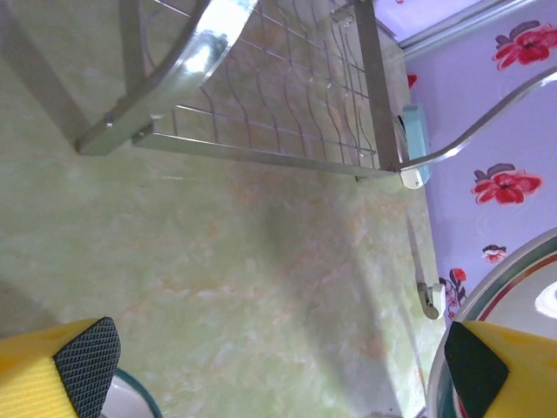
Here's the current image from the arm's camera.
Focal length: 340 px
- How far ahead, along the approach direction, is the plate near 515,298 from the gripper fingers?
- around 7 centimeters
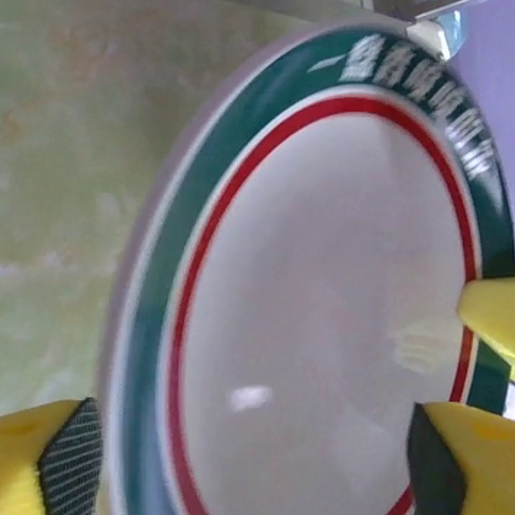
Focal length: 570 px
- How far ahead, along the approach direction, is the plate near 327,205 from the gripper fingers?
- around 8 centimeters
